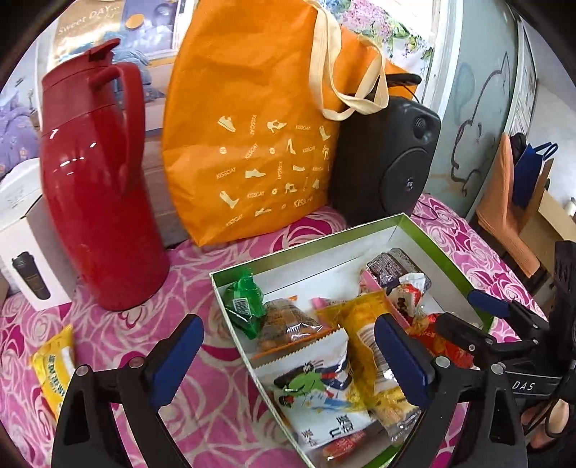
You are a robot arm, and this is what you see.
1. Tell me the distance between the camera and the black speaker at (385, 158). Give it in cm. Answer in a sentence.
In camera coordinates, the black speaker at (385, 158) has a depth of 24.9 cm.
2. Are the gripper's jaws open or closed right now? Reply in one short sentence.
The gripper is open.
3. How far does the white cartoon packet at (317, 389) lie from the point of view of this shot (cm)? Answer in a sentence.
The estimated depth of the white cartoon packet at (317, 389) from the camera is 13.6 cm.
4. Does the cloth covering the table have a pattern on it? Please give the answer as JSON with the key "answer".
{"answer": "yes"}
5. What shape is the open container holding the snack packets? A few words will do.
Rectangular, with rounded corners
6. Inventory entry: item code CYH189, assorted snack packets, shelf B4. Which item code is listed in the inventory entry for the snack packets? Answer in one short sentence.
The item code is CYH189.
